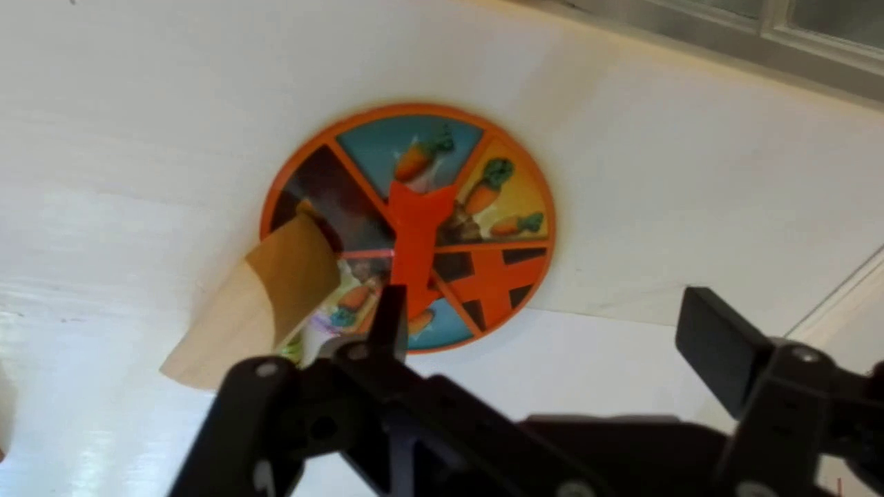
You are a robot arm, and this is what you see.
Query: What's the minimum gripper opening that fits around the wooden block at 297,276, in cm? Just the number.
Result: 2.6
